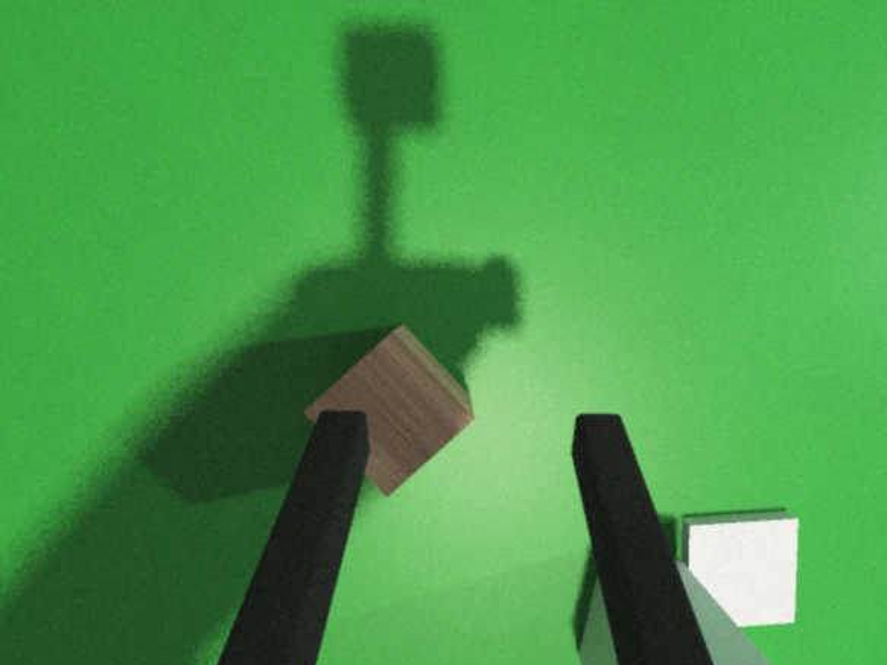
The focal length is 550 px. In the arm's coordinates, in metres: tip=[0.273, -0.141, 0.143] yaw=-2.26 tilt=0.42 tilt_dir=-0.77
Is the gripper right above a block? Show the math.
Block: at (400, 407)
Spot straight below the gripper: (460, 356)
Gap right in the picture: about -0.024 m
Gap up in the picture: about -0.015 m
Picture right, in the arm's axes = (cos(yaw), sin(yaw)) = (cos(-2.26), sin(-2.26)) = (-0.636, -0.772)
Picture up, in the arm's axes = (-sin(yaw), cos(yaw)) = (0.772, -0.636)
Move = gap right * picture right + gap up * picture up = -0.024 * (-0.636, -0.772) + (-0.015) * (0.772, -0.636) = (0.004, 0.028) m
Target = tip + move = (0.273, -0.141) + (0.004, 0.028) = (0.277, -0.113) m
Length of the move = sqrt(0.004^2 + 0.028^2) = 0.028 m
Lined up (within 0.02 m)? 0.028 >= 0.02, so no
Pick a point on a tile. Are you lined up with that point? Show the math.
Tile: at (746, 563)
Spot straight below the gripper: (460, 356)
Gap right in the picture: about 0.143 m
Gap up in the picture: about -0.101 m
Picture right, in the arm's axes = (cos(yaw), sin(yaw)) = (cos(-2.26), sin(-2.26)) = (-0.636, -0.772)
Picture up, in the arm's axes = (-sin(yaw), cos(yaw)) = (0.772, -0.636)
Move = gap right * picture right + gap up * picture up = 0.143 * (-0.636, -0.772) + (-0.101) * (0.772, -0.636) = (-0.169, -0.046) m
Target = tip + move = (0.273, -0.141) + (-0.169, -0.046) = (0.104, -0.187) m
Length of the move = sqrt((-0.169)^2 + (-0.046)^2) = 0.175 m
Lined up (within 0.02 m)? 0.175 >= 0.02, so no
